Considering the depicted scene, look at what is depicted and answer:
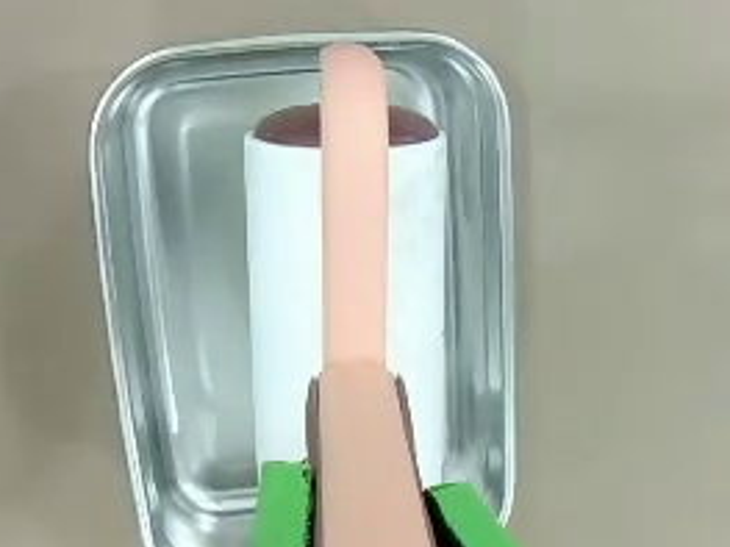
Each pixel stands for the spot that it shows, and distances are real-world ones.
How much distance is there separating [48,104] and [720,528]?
335 mm

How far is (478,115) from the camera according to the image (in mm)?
308

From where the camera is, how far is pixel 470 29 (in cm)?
35.3

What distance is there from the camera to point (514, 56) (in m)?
0.36

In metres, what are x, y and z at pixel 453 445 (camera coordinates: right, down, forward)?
(0.030, 0.059, 0.340)

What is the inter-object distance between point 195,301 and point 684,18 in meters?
0.21

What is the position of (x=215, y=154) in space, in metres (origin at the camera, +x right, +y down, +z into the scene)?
(-0.052, -0.042, 0.346)

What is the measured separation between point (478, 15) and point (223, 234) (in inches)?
4.74

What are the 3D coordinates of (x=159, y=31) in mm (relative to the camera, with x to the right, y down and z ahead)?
(-71, -83, 333)

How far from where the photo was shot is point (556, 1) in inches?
13.99

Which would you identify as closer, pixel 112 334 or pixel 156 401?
pixel 112 334

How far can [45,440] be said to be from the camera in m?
0.36

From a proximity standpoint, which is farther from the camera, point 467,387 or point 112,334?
point 467,387

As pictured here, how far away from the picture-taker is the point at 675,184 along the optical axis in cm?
38.2

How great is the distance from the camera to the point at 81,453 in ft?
1.19

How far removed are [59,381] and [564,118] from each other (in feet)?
0.69

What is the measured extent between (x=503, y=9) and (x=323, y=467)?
0.813 ft

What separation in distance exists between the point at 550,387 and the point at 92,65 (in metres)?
0.21

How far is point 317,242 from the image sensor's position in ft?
0.63

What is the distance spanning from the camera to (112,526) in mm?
373
